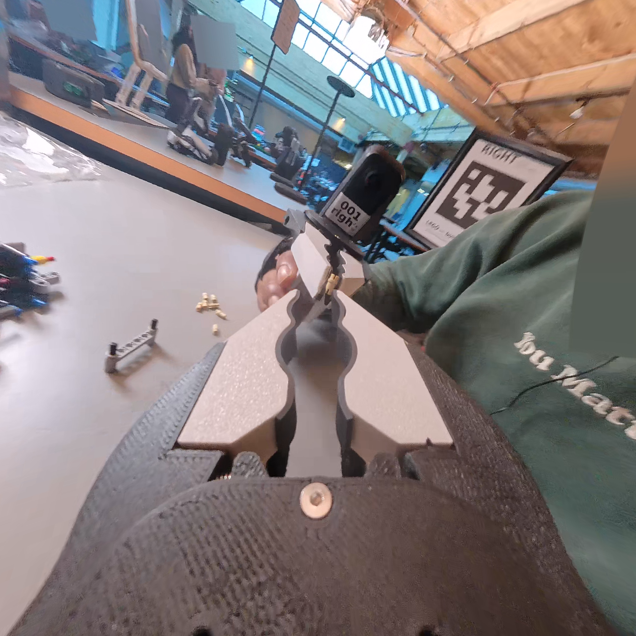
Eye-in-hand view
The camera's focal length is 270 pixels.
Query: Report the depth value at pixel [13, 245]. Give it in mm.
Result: Somewhere near 197 millimeters.
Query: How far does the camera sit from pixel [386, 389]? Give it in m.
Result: Around 0.078 meters.
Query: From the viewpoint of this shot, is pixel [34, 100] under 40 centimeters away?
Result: no
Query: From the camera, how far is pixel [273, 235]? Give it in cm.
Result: It's 68.6 centimeters away.
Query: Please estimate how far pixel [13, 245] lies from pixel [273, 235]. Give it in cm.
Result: About 52.5 centimeters.
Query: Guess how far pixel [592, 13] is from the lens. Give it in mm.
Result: Maybe 2705 millimeters.
